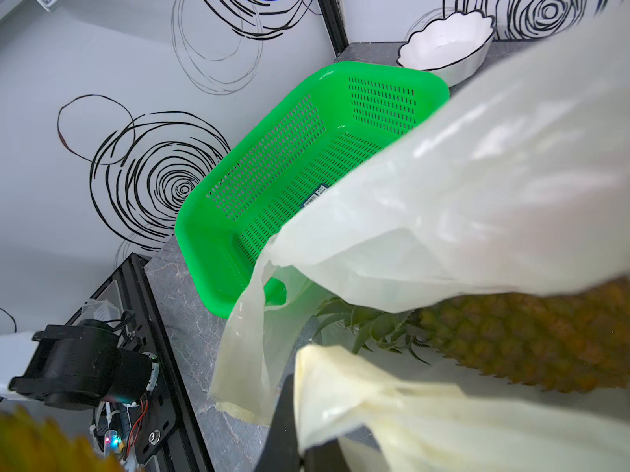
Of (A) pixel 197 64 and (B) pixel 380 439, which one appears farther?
(A) pixel 197 64

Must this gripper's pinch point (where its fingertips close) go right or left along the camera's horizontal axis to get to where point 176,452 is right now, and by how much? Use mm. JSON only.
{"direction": "left", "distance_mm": 170}

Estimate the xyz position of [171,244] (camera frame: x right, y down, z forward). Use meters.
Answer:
(-0.315, 0.017, 0.559)

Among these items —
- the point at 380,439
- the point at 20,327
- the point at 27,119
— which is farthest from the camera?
the point at 20,327

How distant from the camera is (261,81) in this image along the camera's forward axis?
628 mm

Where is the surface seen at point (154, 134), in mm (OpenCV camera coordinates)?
(-337, -199, 534)

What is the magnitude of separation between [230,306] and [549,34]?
60.7cm

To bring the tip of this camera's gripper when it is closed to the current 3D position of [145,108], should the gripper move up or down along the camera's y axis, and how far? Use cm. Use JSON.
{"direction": "up", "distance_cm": 28.7}

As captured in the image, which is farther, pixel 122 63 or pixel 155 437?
pixel 122 63

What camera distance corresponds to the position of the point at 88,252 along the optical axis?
1.783 feet

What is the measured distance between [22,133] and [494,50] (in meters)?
0.791

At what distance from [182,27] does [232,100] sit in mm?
151

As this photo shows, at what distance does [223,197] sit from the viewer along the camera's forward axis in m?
0.451

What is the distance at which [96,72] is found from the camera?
0.439 m

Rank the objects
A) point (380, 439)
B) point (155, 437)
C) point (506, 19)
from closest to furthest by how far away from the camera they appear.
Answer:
1. point (380, 439)
2. point (155, 437)
3. point (506, 19)

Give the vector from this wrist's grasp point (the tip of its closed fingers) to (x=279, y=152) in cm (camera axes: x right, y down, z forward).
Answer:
(-6.1, -19.1, 37.8)

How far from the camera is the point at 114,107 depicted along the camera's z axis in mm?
474

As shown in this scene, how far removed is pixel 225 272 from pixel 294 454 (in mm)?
338

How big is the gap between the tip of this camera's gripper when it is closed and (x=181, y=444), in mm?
344

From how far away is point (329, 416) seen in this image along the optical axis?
0.226 feet

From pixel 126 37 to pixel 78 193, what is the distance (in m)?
0.285

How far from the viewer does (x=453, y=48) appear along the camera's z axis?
47.4 centimetres

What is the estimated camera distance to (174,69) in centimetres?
51.1

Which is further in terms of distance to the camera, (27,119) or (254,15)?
(254,15)

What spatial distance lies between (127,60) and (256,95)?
267 mm

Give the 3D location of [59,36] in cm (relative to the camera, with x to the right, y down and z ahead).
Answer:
(-40.8, -29.7, 39.5)

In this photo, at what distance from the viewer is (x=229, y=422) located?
1.042 feet
